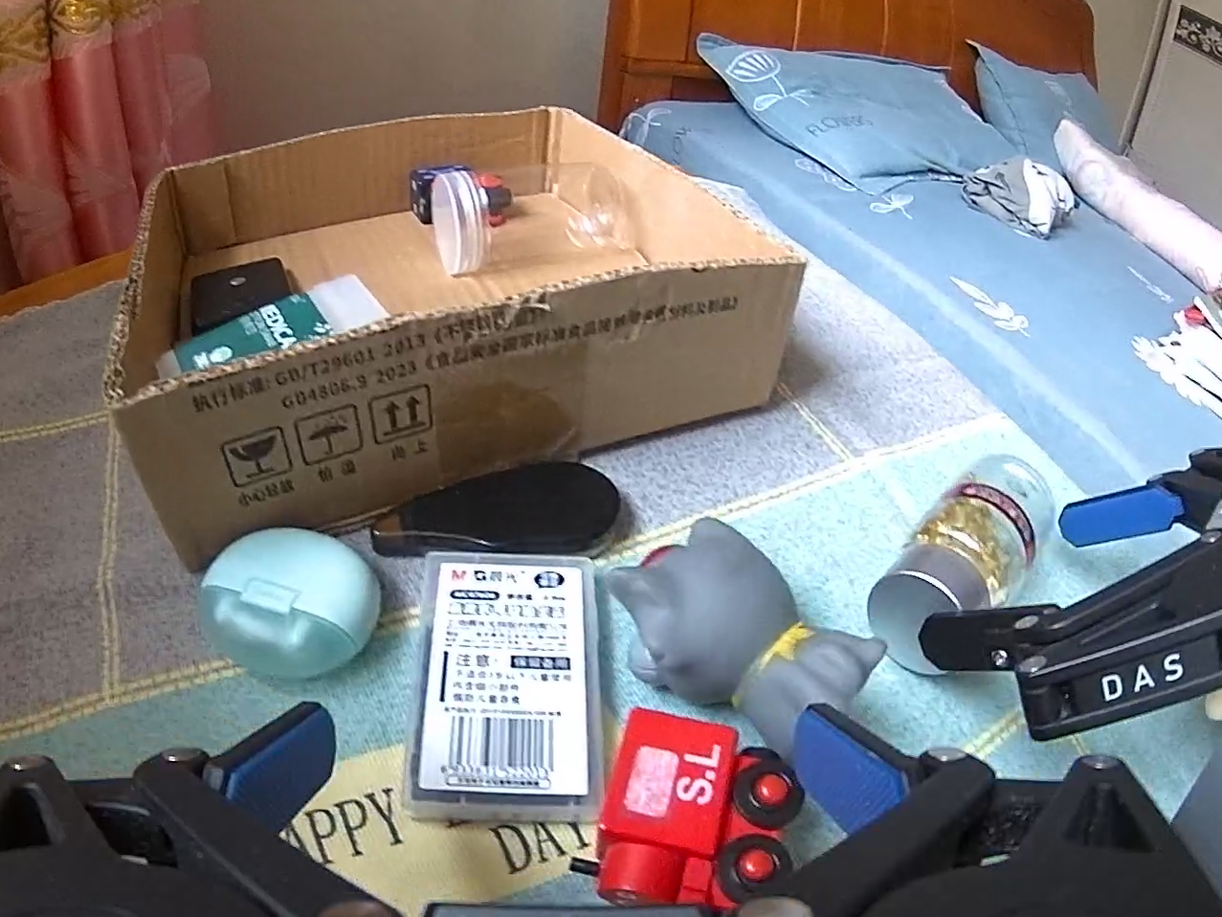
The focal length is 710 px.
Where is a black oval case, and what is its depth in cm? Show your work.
Pixel: (506, 510)
Endpoints: (391, 510), (622, 508)
Size in the image = sqrt((622 - 391)**2 + (510 - 508)**2) = 231 px
Physical size ~ 8.0 cm
Depth = focal length * physical size / size in the image = 710 * 8.0 / 231 = 24.6 cm
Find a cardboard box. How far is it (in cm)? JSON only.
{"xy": [477, 415], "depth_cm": 23.7}
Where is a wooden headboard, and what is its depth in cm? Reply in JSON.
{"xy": [812, 3], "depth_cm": 104.1}
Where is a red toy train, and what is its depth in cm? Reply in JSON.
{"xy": [684, 808], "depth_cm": 16.3}
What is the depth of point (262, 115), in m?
0.983
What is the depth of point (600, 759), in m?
0.190
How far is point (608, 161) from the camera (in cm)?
36.5
